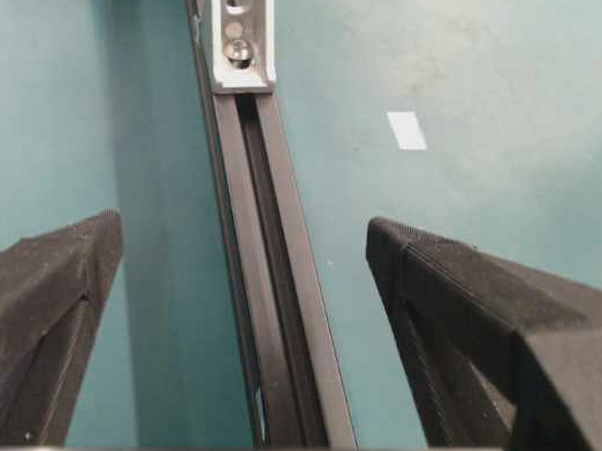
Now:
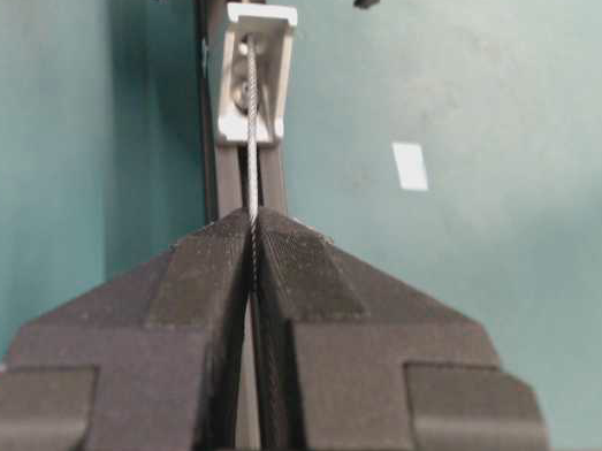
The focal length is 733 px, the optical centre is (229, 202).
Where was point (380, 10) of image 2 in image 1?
[360, 6]
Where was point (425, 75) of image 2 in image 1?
[410, 54]
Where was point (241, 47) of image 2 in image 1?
[229, 8]
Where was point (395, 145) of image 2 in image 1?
[390, 114]
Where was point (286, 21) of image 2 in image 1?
out of view
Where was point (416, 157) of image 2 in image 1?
[411, 122]
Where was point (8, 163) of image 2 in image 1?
[24, 150]
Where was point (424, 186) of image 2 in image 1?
[422, 146]
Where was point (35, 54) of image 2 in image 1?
[43, 61]
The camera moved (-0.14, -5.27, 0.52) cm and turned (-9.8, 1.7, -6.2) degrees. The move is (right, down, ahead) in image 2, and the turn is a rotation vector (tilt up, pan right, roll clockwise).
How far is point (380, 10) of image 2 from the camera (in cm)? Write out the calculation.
Match in image 1: (360, 6)
Lens distortion: small
Corrected for the turn = (360, 6) rotated by (9.8, -1.7, 6.2) degrees = (374, -119)
Disparity in y = -119 - 10 = -129 px
Pixels from centre = -119 - 202 = -321 px
Depth = (focal length * move down - pixels from centre * move ahead) / disparity = (733 * (-5.27) - (-321) * 0.52) / (-129) = (-3862.91 - (-166.92)) / (-129) = -3695.99 / (-129) = 28.7 cm
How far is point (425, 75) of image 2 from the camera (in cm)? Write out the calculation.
Match in image 1: (410, 54)
Lens distortion: small
Corrected for the turn = (410, 54) rotated by (9.8, -1.7, 6.2) degrees = (418, -60)
Disparity in y = -60 - 75 = -135 px
Pixels from centre = -60 - 202 = -262 px
Depth = (focal length * move down - pixels from centre * move ahead) / disparity = (733 * (-5.27) - (-262) * 0.52) / (-135) = (-3862.91 - (-136.24)) / (-135) = -3726.67 / (-135) = 27.6 cm
